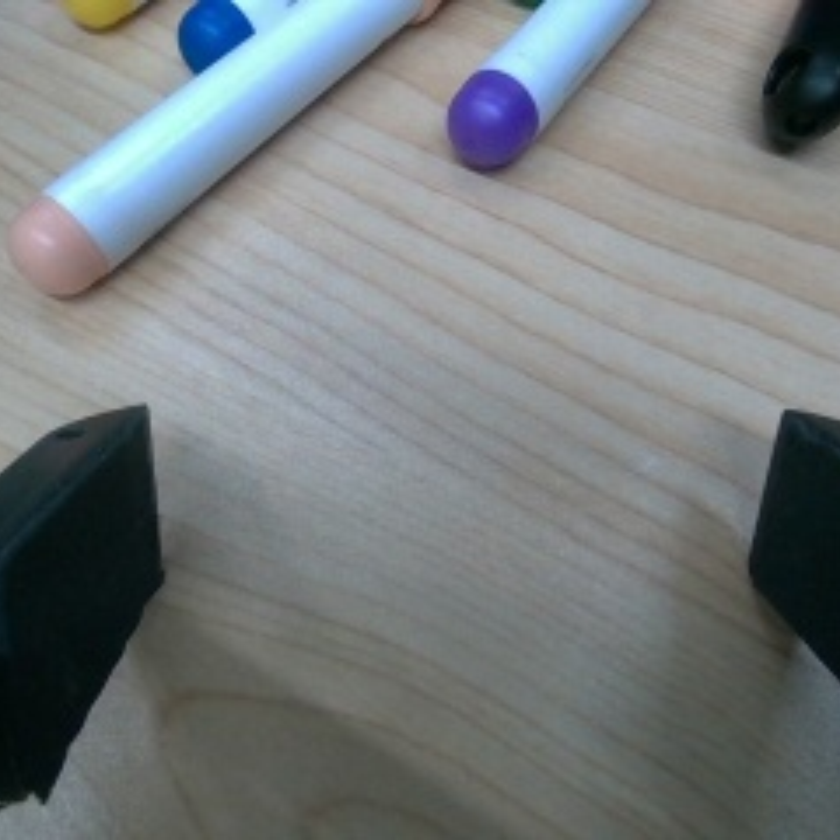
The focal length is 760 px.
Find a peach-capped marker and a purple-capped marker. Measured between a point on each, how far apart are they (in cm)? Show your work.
Peach-capped marker: pixel (127, 190), depth ~ 11.7 cm
Purple-capped marker: pixel (509, 103), depth ~ 12.5 cm
Difference across the image ~ 6.2 cm
Depth difference = 12.5 - 11.7 = 0.8 cm
Distance = sqrt(difference across the image**2 + depth difference**2) = sqrt(6.2**2 + 0.8**2) = 6.3 cm
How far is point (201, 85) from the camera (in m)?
0.125
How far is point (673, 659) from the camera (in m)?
0.096
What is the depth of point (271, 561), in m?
0.103
